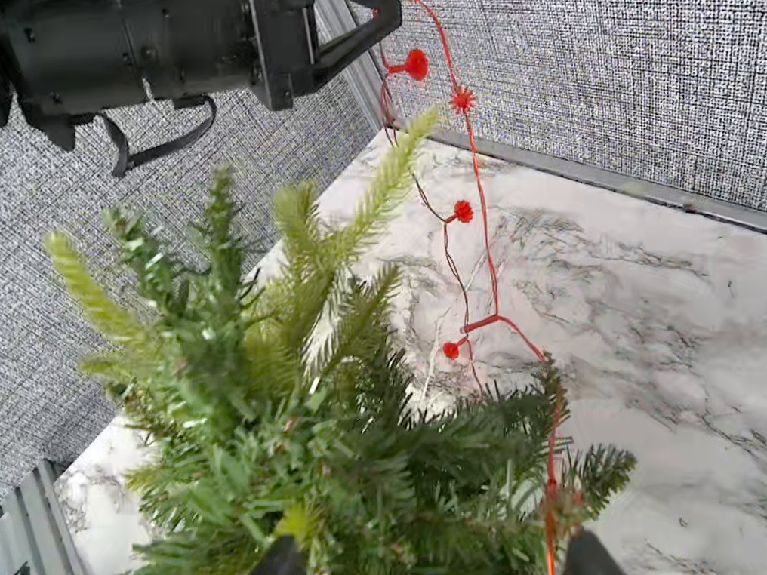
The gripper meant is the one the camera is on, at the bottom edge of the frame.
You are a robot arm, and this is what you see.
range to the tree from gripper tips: 0.11m
